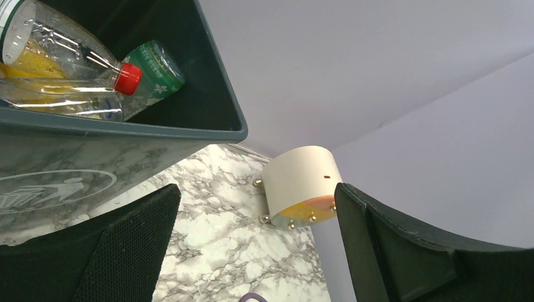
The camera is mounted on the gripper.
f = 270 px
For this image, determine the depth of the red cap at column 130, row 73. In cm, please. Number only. 28.2
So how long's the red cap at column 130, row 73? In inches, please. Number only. 1.3
